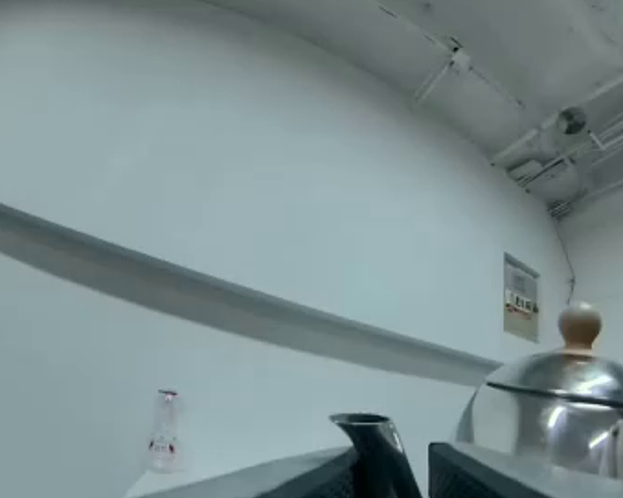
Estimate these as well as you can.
How far back from the lens is the spot at column 357, row 309?
(a) 106.5 centimetres
(b) 313.1 centimetres
(c) 152.5 centimetres
(d) 218.5 centimetres
a
Estimate how far from the lens the spot at column 493, row 298 is.
(a) 128.9 centimetres
(b) 61.7 centimetres
a
How far off is the spot at column 583, row 94 from whoever took this picture?
(a) 117.3 centimetres
(b) 187.1 centimetres
(c) 298.4 centimetres
a
is the camera less than 190 centimetres away from the spot at column 412, row 451
(a) No
(b) Yes
b
distance camera the spot at column 366, row 350
(a) 63.6 centimetres
(b) 19.4 centimetres
(c) 35.1 centimetres
(d) 115.1 centimetres
d
Of the two, the spot at column 612, row 193 and the spot at column 344, row 326, which is closest to the camera?
(a) the spot at column 344, row 326
(b) the spot at column 612, row 193
a
